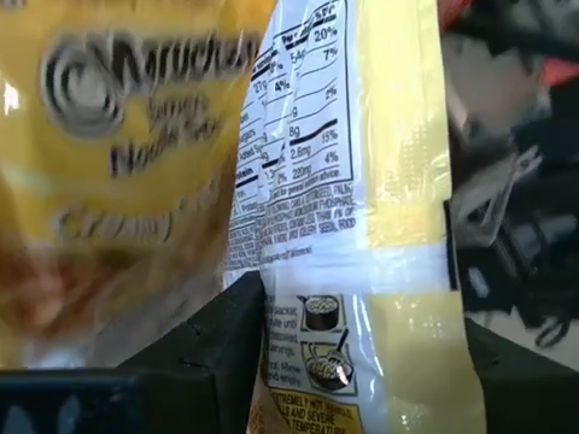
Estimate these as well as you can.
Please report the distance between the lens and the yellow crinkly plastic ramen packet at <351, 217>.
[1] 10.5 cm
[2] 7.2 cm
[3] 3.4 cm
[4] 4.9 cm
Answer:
2
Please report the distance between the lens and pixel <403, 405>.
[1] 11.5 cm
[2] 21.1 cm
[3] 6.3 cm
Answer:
3
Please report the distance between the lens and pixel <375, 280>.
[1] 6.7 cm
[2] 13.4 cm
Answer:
1
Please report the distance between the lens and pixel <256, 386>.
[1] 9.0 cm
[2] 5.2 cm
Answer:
1
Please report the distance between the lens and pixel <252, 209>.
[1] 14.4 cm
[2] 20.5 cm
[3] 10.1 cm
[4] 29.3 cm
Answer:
3
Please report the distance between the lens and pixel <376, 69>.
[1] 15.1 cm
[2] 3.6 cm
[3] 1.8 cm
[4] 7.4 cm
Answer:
4
